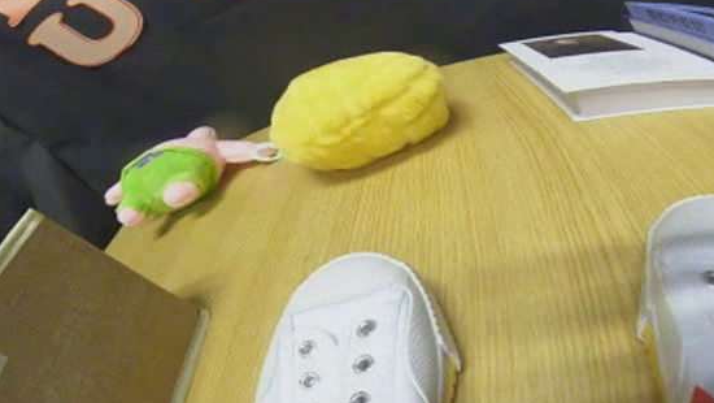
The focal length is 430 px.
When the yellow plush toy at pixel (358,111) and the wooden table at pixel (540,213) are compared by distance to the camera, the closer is the wooden table.
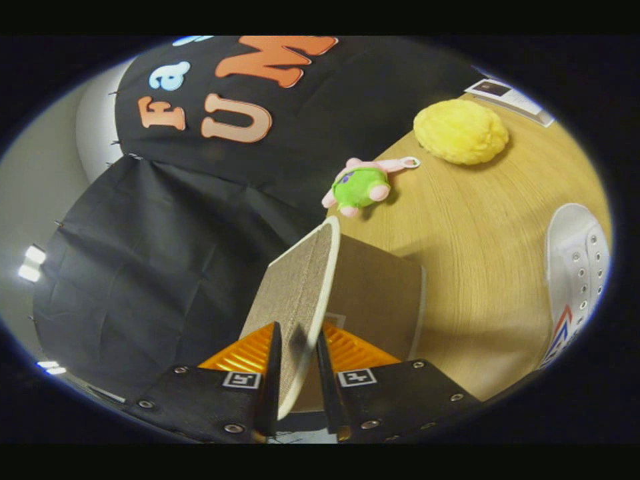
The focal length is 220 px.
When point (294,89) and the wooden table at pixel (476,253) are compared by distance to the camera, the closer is the wooden table at pixel (476,253).
